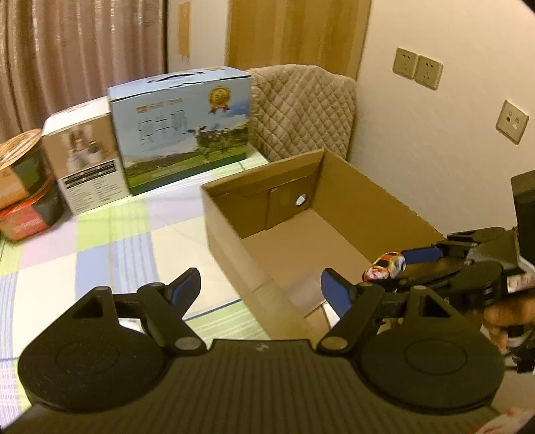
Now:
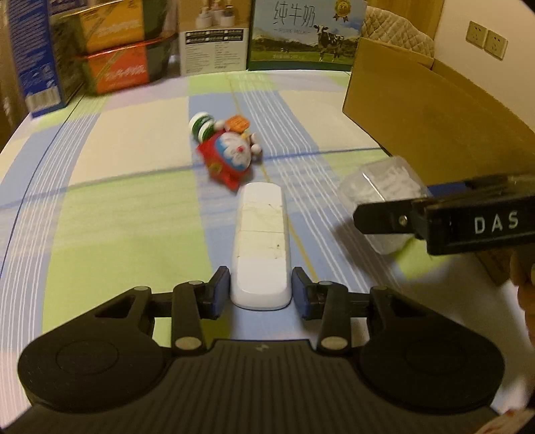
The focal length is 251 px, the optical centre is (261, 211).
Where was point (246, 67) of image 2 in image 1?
[129, 193]
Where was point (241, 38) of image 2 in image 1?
[114, 169]
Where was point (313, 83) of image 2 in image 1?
[191, 205]
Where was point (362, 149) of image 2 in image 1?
[217, 308]
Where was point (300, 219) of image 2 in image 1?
hidden
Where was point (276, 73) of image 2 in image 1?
[157, 195]
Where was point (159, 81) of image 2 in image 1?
[57, 224]
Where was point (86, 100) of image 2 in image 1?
[8, 246]
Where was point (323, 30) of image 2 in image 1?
[201, 131]
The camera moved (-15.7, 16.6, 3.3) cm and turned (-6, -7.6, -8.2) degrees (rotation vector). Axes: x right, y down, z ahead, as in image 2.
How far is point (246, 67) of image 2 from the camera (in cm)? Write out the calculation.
Same point in image 1: (129, 193)
Lens distortion: too large to triangulate
Depth by eye ≈ 43.0 cm
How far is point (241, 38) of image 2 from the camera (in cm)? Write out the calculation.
Same point in image 1: (114, 169)
Lens distortion: too large to triangulate
Depth by eye ≈ 37.8 cm
